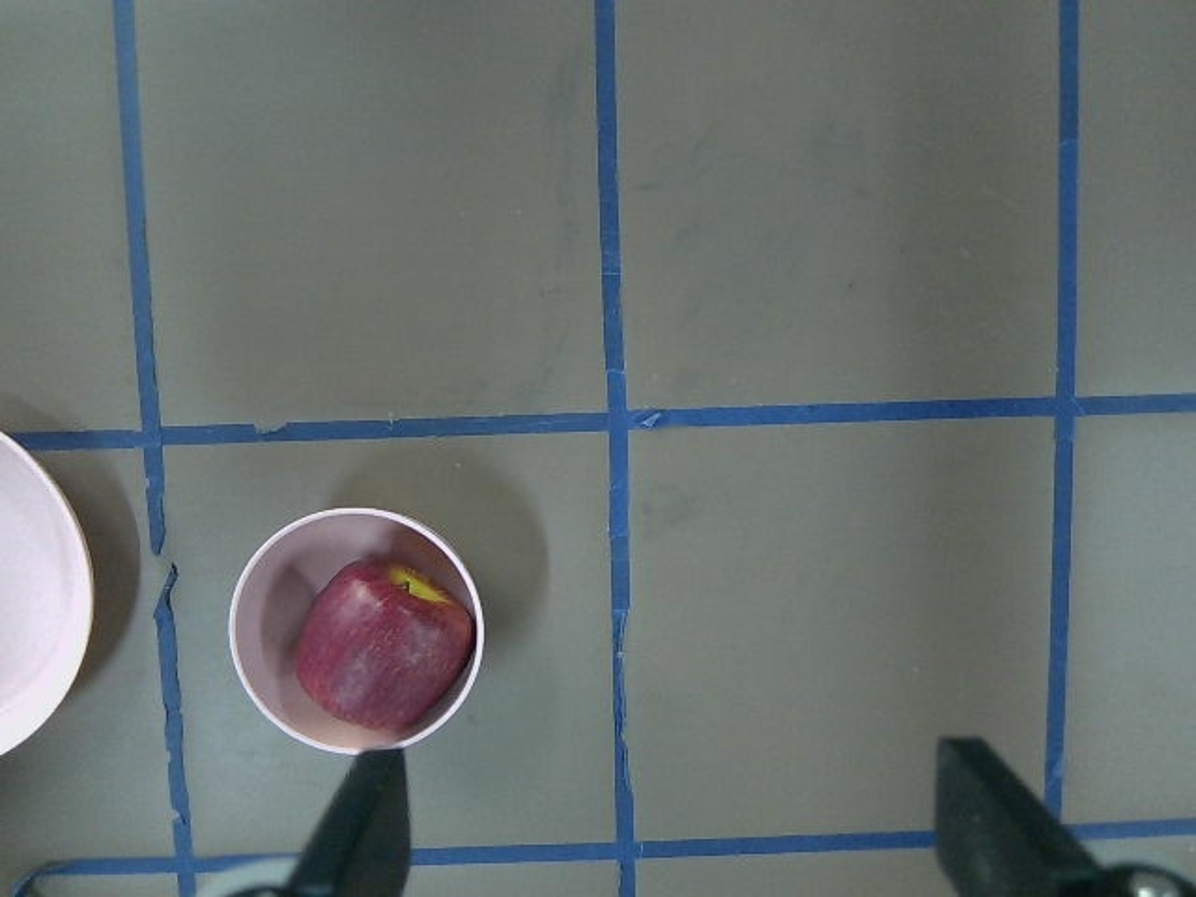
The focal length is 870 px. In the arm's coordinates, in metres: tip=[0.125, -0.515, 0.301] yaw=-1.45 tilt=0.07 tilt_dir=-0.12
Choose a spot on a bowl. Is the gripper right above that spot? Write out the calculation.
Bowl: at (296, 561)
Going straight down, the gripper lands at: (620, 540)
Offset right in the image: about -0.166 m
Offset up in the image: about -0.004 m
Image right, in the arm's axes = (cos(yaw), sin(yaw)) = (cos(-1.45), sin(-1.45)) = (0.121, -0.993)
Image up, in the arm's axes = (-sin(yaw), cos(yaw)) = (0.993, 0.121)
Move = offset right * image right + offset up * image up = -0.166 * (0.121, -0.993) + (-0.004) * (0.993, 0.121) = (-0.024, 0.164) m
Goal = tip + move = (0.125, -0.515) + (-0.024, 0.164) = (0.101, -0.351) m
Distance to move = sqrt((-0.024)^2 + 0.164^2) = 0.166 m
Lined up (within 0.02 m)? 0.166 >= 0.02, so no
